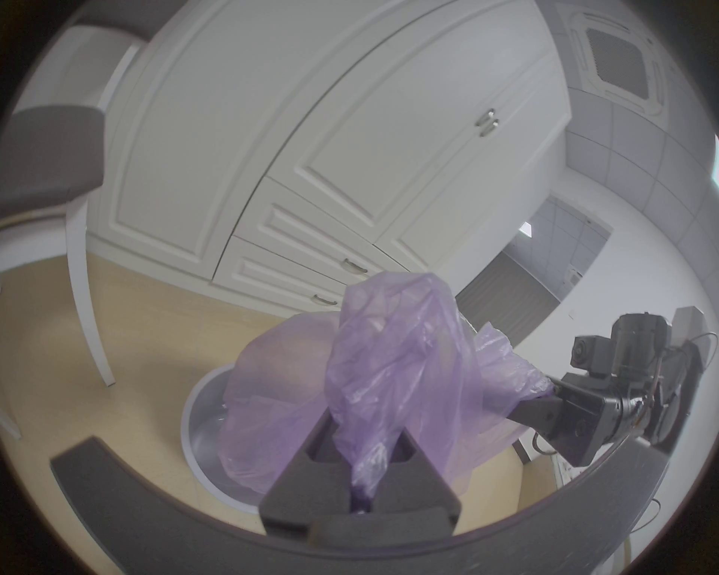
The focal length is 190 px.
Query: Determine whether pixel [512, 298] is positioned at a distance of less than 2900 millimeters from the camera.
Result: No
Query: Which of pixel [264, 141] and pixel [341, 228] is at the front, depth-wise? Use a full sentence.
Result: Of pixel [264, 141] and pixel [341, 228], the camera is closer to pixel [264, 141].
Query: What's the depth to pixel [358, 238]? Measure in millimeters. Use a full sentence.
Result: The camera sees pixel [358, 238] at a depth of 618 millimeters.
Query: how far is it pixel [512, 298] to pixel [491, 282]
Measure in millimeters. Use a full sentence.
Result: The actual distance between pixel [512, 298] and pixel [491, 282] is close to 846 millimeters.
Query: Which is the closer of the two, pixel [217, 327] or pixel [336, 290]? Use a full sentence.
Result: Of pixel [217, 327] and pixel [336, 290], nearest the camera position is pixel [217, 327].
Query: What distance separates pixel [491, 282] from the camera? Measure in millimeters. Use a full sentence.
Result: The depth at pixel [491, 282] is 5376 millimeters.
